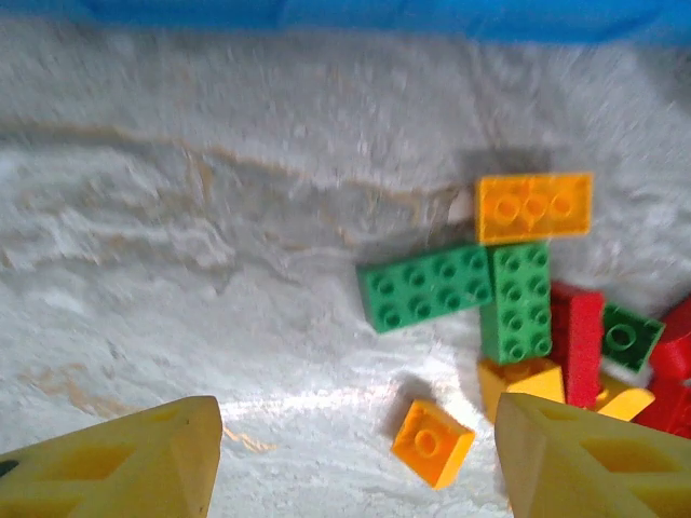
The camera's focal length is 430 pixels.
To reach the blue bin at 661,22, does the hollow square orange brick at 433,442 need to go left or right, judging by the image?
Answer:
right
In screen terms, is the hollow square orange brick at 433,442 up or down from the blue bin at 661,22?
Answer:
down
